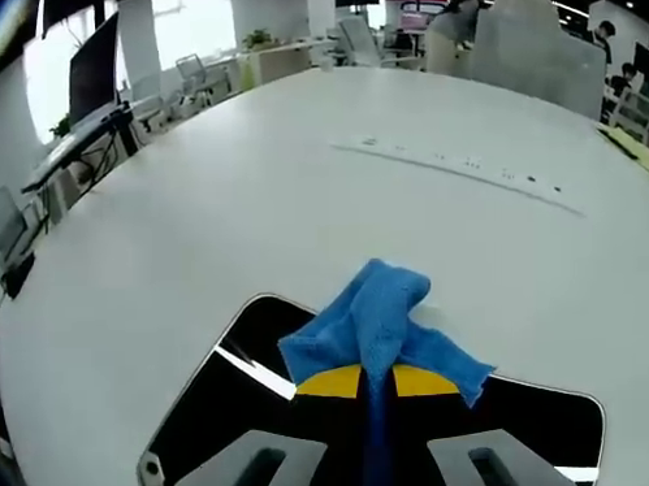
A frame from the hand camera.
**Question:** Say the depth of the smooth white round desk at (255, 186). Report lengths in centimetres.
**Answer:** Depth: 27.4 cm.

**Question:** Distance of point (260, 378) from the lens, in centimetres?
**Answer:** About 13.0 cm.

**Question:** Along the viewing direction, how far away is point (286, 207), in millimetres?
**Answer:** That's 241 mm.

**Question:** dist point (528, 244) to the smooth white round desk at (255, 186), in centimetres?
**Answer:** Just about 25.9 cm.

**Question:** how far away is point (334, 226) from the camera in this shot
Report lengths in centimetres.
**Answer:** 21.4 cm or so.

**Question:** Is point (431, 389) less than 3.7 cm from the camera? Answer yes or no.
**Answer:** no

